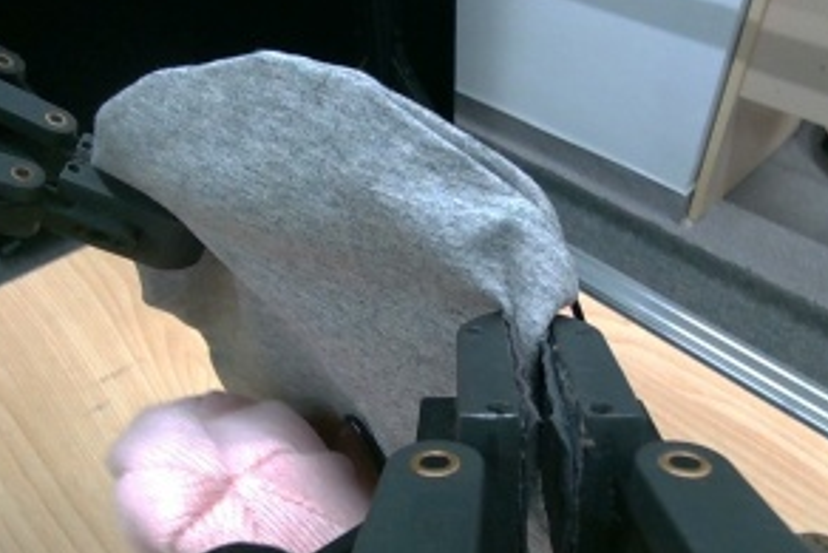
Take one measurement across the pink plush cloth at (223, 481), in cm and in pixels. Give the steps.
Physical size ≈ 5.7 cm
Opposite edges: (117, 503), (345, 457)
Size in pixels = √((345 - 117)² + (503 - 457)²) = 233 px
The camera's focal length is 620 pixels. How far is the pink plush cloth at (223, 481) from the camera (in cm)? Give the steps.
Depth = focal length × physical size / size in pixels = 620 × 5.7 / 233 = 15.2 cm
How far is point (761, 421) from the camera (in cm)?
38.5
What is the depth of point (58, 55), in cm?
117.8
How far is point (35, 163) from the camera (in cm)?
15.9
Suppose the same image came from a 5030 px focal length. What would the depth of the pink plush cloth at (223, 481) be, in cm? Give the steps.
Depth = focal length × physical size / size in pixels = 5030 × 5.7 / 233 = 123.1 cm
